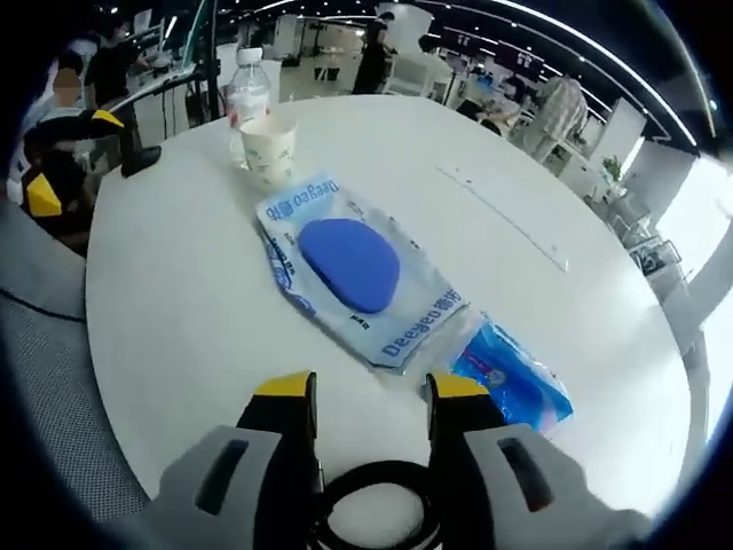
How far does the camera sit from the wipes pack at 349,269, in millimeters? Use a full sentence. Along the camera's viewing axis, the wipes pack at 349,269 is 211 millimeters out.
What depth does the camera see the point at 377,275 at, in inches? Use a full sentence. The distance between the lens and the point at 377,275 is 8.4 inches.
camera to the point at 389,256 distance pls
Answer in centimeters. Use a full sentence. The point at 389,256 lies at roughly 22.8 centimeters from the camera.
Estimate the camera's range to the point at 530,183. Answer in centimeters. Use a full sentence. Relative to the camera, the point at 530,183 sits at a depth of 49.8 centimeters.
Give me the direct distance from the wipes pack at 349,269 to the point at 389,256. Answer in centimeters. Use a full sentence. The direct distance between the wipes pack at 349,269 and the point at 389,256 works out to 4.2 centimeters.
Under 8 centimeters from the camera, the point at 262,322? no
